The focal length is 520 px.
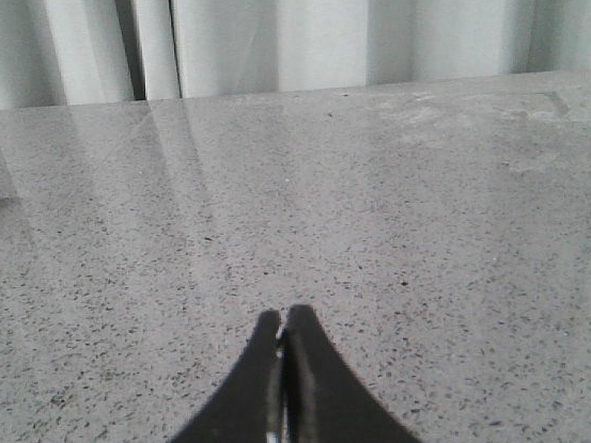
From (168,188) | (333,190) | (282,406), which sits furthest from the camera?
(168,188)

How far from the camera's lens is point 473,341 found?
23.5 cm

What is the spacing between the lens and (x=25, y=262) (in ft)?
1.06

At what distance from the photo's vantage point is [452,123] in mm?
496

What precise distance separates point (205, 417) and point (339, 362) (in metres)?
0.03

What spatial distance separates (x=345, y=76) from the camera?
642 millimetres

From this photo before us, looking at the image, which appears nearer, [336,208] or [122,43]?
[336,208]

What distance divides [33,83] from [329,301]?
0.59 meters

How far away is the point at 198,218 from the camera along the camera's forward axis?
1.174 ft

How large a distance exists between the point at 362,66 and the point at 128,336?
0.48 metres

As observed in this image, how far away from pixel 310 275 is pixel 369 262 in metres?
0.04

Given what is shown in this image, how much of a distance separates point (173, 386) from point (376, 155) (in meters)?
0.28

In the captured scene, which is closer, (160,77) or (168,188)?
(168,188)

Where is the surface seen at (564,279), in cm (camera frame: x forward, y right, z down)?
(27.1, 13.5, 2.9)

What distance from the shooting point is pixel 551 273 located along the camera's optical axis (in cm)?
27.5

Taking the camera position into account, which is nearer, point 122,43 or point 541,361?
point 541,361

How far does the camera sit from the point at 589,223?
31.7cm

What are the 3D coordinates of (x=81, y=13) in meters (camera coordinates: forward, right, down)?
(0.602, -0.248, -0.242)

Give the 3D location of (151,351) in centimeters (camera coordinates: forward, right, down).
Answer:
(24.2, -6.6, 6.0)

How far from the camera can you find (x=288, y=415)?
9.7 cm

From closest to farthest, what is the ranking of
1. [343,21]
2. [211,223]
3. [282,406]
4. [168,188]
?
[282,406]
[211,223]
[168,188]
[343,21]

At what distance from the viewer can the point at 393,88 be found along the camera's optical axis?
0.62 m

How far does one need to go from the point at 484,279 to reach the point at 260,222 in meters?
0.14
